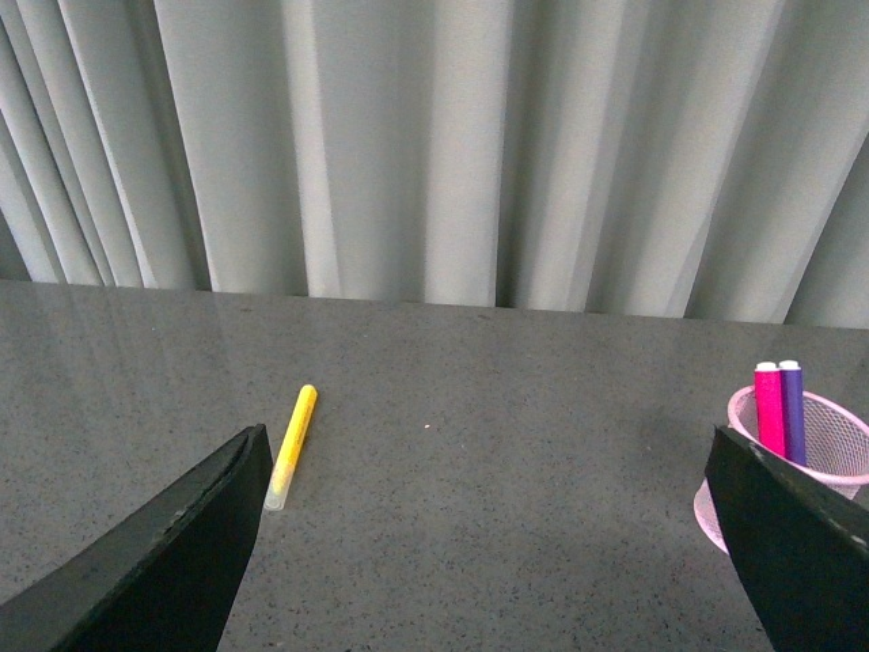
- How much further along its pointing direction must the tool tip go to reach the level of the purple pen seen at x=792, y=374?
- 23 centimeters
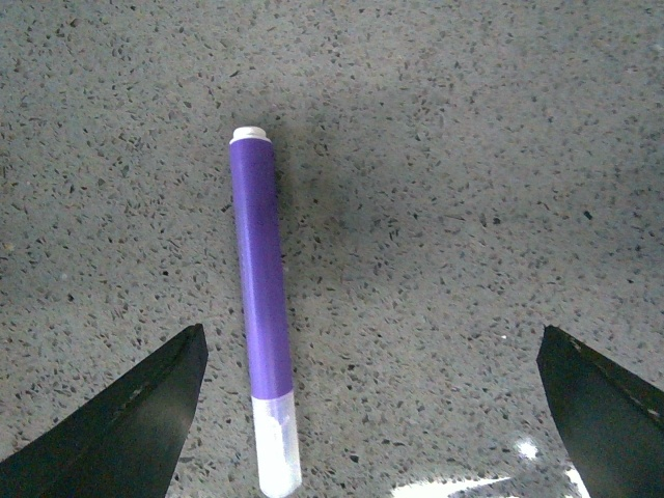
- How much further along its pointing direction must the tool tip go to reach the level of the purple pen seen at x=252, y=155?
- 7 centimeters
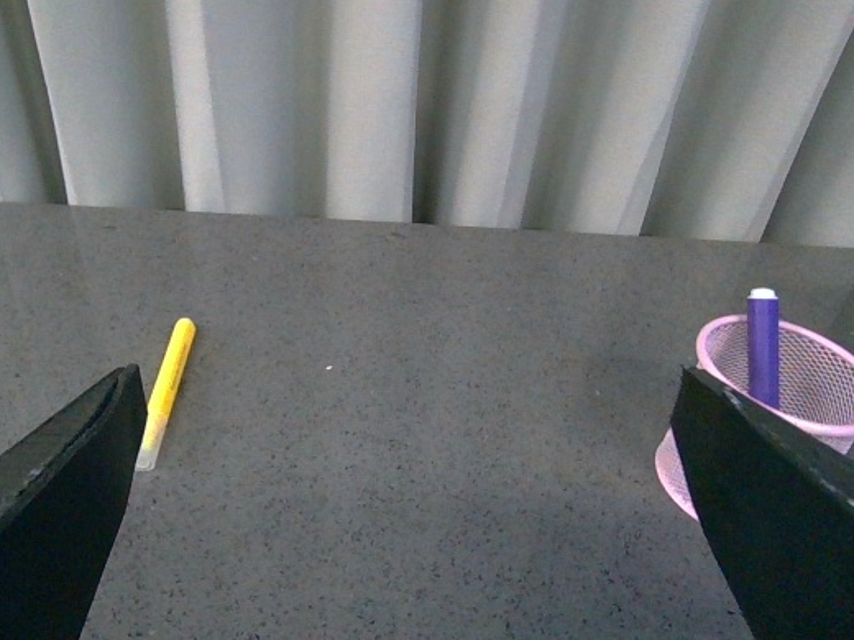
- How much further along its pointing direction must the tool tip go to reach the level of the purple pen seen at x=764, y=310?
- 23 centimeters
